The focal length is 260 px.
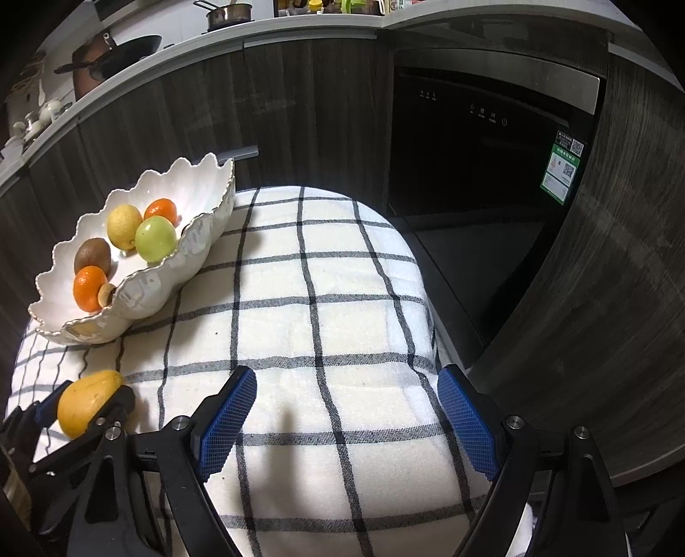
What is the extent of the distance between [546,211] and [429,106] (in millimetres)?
362

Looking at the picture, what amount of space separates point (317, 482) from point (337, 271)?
0.16 meters

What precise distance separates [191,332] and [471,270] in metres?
0.49

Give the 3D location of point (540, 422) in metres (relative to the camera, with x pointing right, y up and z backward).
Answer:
(0.318, -0.208, -0.308)

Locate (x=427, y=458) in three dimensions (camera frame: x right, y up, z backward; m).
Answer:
(0.045, -0.092, -0.124)

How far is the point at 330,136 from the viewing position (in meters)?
0.69

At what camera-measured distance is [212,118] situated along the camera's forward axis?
55.2cm

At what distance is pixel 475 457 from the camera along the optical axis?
68mm

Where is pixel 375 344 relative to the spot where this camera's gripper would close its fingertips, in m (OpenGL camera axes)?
(0.019, 0.004, -0.046)

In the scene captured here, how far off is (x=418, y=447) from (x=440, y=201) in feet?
1.77

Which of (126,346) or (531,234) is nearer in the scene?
(126,346)

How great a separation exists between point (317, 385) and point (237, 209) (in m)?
0.25

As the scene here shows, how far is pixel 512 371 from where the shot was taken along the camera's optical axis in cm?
39.0

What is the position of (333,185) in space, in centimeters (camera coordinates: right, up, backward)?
(-4.2, 36.1, -81.5)

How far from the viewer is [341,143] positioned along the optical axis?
709 mm

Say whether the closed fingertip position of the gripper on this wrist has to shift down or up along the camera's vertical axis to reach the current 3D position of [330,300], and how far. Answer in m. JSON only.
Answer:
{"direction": "up", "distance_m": 0.033}

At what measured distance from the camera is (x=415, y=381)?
15.6 cm

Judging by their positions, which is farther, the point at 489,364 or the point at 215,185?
the point at 489,364

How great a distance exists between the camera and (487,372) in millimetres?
471

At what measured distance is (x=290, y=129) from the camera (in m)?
0.64

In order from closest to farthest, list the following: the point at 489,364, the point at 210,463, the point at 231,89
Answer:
1. the point at 210,463
2. the point at 489,364
3. the point at 231,89

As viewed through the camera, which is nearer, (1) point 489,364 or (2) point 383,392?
(2) point 383,392

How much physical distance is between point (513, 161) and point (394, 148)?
0.48 meters

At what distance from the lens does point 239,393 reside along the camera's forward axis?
93 mm

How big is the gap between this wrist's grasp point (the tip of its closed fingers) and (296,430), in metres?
0.05

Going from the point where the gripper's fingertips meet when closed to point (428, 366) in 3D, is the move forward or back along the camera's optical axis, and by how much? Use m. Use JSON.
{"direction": "forward", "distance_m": 0.036}

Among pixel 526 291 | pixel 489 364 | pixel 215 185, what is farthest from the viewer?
pixel 489 364
